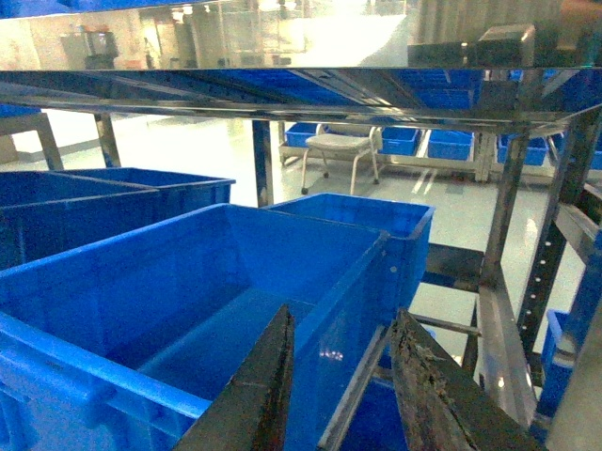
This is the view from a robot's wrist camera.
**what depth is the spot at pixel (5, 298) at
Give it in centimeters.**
37.7

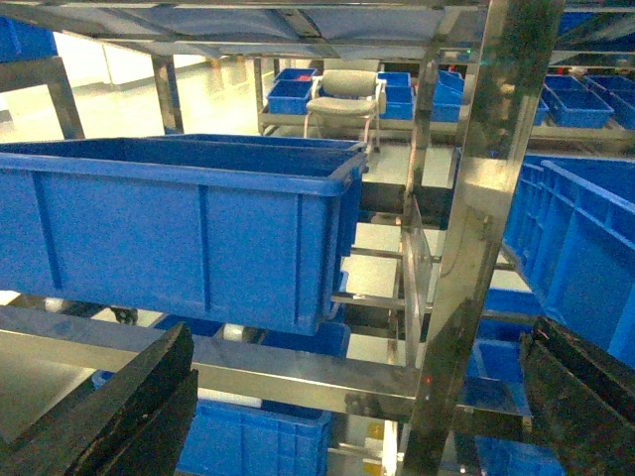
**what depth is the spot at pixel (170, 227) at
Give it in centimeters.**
41.7

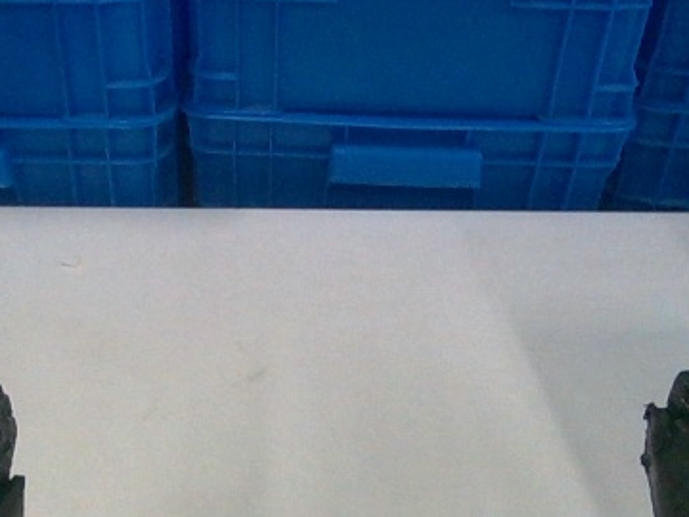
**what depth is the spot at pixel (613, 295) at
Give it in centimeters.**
46.4

